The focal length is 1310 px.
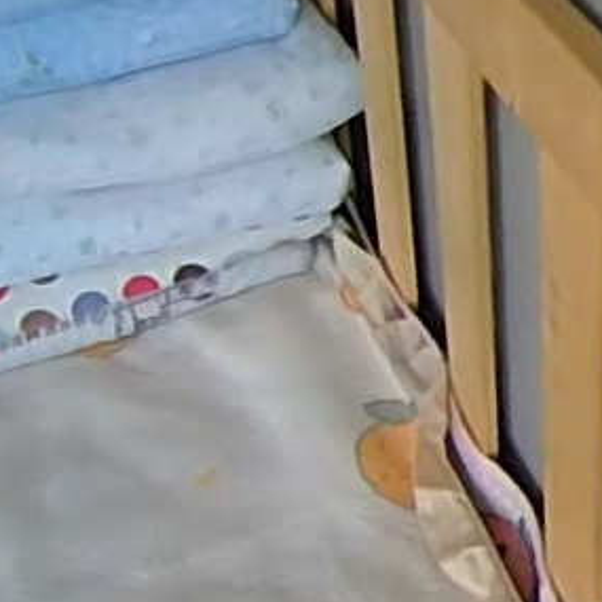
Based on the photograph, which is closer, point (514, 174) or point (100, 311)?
point (514, 174)

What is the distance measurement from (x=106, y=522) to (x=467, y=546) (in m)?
0.358

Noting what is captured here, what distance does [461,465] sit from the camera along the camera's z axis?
124.5cm

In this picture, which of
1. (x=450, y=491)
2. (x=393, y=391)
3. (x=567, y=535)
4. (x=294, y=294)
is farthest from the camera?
(x=294, y=294)

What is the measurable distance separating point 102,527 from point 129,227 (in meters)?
0.327

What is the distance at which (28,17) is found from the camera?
1351mm

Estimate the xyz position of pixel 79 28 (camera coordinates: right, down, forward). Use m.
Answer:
(-0.234, -0.287, 1.364)

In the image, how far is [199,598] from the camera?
3.992 ft

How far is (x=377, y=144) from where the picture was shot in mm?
1384

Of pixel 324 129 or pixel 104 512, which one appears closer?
pixel 104 512

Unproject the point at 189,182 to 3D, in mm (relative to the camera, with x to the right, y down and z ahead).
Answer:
(-122, -129, 1418)

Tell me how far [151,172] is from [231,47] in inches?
6.35

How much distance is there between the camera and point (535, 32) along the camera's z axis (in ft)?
2.615

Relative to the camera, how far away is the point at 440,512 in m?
1.214

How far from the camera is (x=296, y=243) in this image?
1557 mm

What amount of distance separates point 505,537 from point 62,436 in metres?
0.497

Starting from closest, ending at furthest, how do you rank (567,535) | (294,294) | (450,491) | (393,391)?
(567,535) → (450,491) → (393,391) → (294,294)

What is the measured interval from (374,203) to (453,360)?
264 mm

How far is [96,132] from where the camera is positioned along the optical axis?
1396mm

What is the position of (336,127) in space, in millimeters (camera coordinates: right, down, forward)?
(40, -194, 1457)

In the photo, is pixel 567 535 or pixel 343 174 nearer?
pixel 567 535

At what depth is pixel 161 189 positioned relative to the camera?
1.415m

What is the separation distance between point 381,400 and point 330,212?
0.265m
